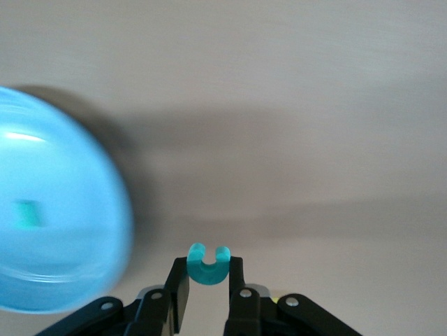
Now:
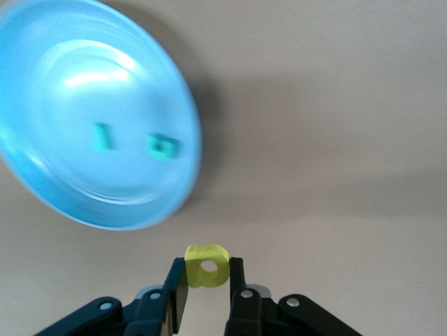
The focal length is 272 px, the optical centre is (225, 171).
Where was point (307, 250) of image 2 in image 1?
hidden
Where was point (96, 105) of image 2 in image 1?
[24, 183]
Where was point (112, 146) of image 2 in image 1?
[41, 223]
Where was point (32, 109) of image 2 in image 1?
out of view
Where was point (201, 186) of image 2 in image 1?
[137, 261]
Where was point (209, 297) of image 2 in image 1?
out of view
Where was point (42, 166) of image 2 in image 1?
out of view
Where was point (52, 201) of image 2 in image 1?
out of view
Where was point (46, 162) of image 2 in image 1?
out of view
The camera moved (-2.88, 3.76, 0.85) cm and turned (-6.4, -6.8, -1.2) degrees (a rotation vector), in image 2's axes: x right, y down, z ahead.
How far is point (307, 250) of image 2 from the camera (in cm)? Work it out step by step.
In image 1: hidden, so can't triangulate
Depth by eye: about 25.9 cm
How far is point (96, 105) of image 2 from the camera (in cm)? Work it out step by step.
In image 1: (24, 183)
Lens distortion: small
Corrected for the turn = (24, 183) rotated by (6.4, 6.8, 1.2) degrees = (70, 149)
Disparity in y = 149 - 105 = 44 px
Pixels from centre = 149 - 171 = -22 px
Depth = (focal length * move down - pixels from centre * move ahead) / disparity = (272 * 3.76 - (-22) * 0.85) / 44 = (1022.72 - (-18.7)) / 44 = 1041.42 / 44 = 23.7 cm
